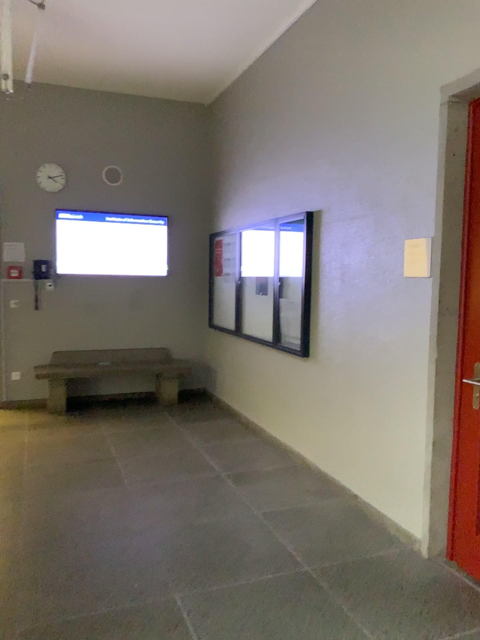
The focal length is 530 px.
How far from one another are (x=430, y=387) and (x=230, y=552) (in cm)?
138

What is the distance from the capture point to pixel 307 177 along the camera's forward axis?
4.09 meters

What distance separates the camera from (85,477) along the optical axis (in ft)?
12.6

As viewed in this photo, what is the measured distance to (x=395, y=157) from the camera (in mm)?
3078

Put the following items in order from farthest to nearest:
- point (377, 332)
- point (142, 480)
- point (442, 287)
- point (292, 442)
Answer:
point (292, 442) > point (142, 480) > point (377, 332) > point (442, 287)

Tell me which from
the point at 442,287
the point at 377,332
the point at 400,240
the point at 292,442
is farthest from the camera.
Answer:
the point at 292,442

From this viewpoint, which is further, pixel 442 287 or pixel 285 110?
pixel 285 110

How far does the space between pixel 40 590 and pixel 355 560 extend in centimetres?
157

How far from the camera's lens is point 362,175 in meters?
3.39

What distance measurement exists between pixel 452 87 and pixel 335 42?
1.41 m

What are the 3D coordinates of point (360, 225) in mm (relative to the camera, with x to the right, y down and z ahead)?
(780, -567, 3428)

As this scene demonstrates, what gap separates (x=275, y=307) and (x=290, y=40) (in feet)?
7.21

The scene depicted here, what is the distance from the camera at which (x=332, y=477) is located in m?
3.76

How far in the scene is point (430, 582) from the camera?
2.62 meters

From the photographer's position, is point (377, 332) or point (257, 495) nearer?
point (377, 332)

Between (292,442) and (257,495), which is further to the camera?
(292,442)

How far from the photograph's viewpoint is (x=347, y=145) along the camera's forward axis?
355 centimetres

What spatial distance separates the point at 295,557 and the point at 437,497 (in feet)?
2.68

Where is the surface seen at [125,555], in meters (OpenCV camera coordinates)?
(-0.60, 1.28, 2.81)

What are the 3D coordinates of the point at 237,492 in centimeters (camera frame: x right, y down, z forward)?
(-1, 123, 365)

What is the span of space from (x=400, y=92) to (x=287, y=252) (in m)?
1.66

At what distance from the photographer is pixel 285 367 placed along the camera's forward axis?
4.51 m

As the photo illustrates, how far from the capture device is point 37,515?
3.26 meters
